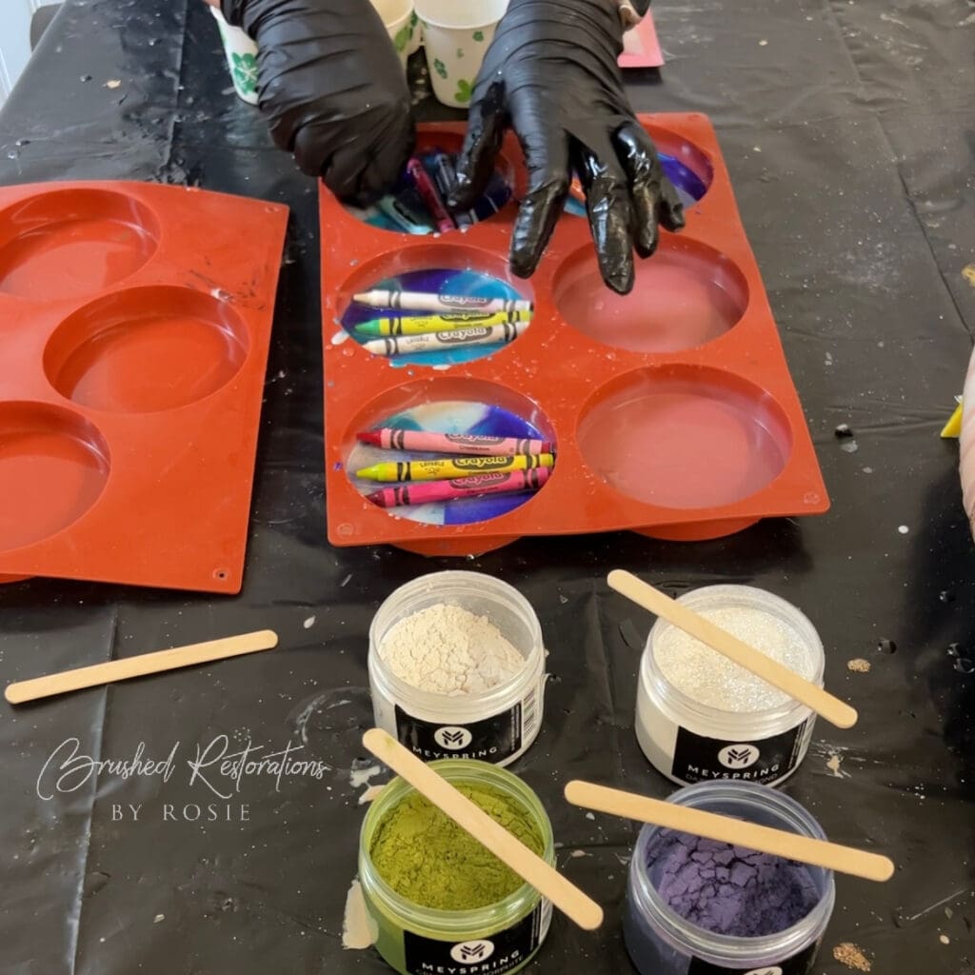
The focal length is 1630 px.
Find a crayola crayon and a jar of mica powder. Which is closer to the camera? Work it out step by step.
Crayola crayon: pixel (451, 467), depth ≈ 69.0 cm
Jar of mica powder: pixel (724, 693), depth ≈ 58.8 cm
Comparison: 58.8 < 69.0
Closer: jar of mica powder
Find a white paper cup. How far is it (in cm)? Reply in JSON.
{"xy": [239, 58], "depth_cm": 87.6}
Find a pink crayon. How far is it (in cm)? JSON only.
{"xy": [454, 443], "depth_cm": 70.1}
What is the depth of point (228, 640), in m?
0.641
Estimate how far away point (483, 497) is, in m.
0.692
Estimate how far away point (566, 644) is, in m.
0.644
